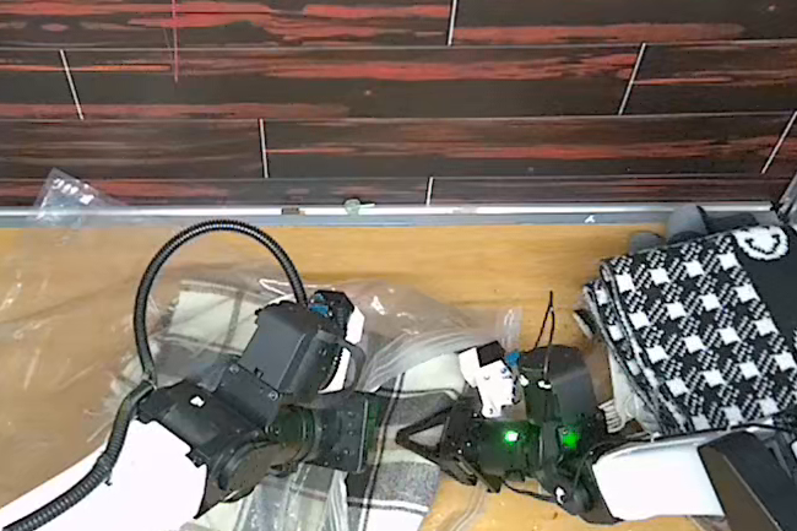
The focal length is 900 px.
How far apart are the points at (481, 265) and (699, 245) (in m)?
0.291
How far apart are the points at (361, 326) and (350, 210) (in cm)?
50.3
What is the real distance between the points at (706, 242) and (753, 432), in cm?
43.1
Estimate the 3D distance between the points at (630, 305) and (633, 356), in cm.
5.3
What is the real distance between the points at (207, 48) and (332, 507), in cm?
55.2
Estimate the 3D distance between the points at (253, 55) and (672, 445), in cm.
65.1
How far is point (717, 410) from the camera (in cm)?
88.2
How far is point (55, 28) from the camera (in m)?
1.019
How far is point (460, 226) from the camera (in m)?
1.250
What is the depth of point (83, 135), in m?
1.149
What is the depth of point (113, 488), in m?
0.529
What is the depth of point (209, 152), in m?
1.180
